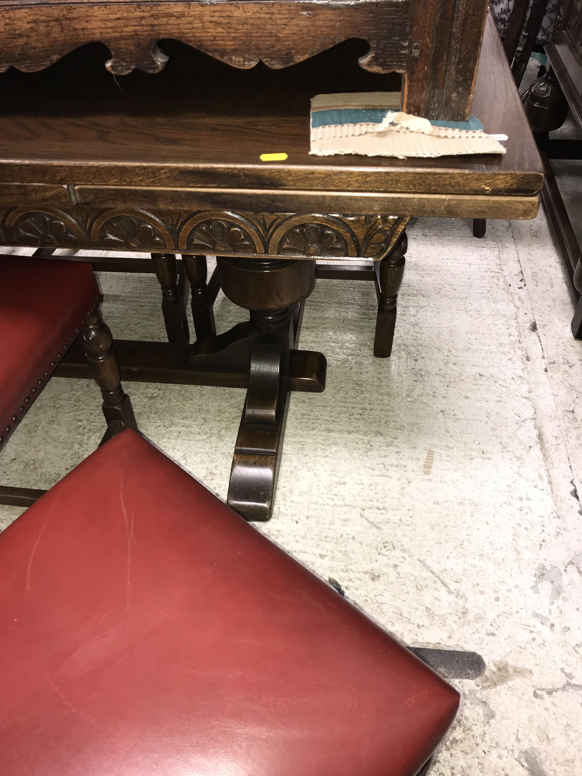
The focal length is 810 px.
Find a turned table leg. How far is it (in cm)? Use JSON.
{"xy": [264, 374], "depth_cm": 185.6}
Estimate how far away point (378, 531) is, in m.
1.72
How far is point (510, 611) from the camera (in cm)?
158.5
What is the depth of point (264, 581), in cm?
107.3
